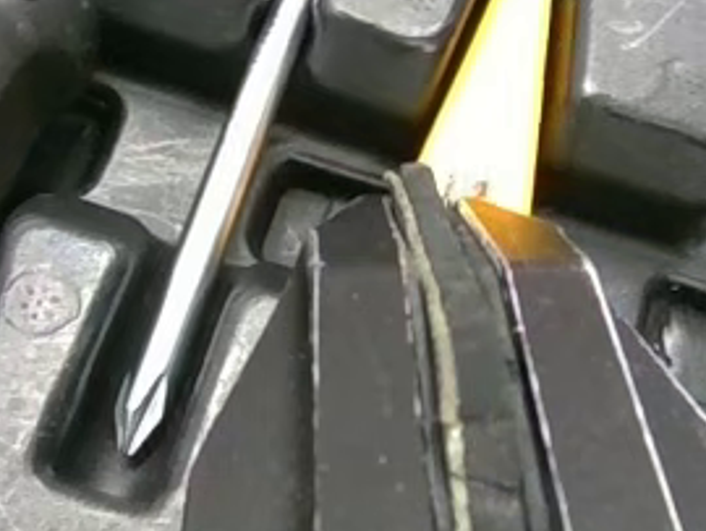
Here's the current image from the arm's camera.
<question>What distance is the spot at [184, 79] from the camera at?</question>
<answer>Approximately 0.116 meters.</answer>
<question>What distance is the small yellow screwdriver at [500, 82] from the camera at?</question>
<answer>Approximately 0.108 meters.</answer>
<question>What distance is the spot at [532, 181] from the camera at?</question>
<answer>Approximately 0.103 meters.</answer>
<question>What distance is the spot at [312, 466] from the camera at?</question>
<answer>Approximately 0.061 meters.</answer>
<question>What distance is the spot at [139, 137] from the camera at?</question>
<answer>Approximately 0.112 meters.</answer>
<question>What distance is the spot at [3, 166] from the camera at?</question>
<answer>Approximately 0.097 meters.</answer>
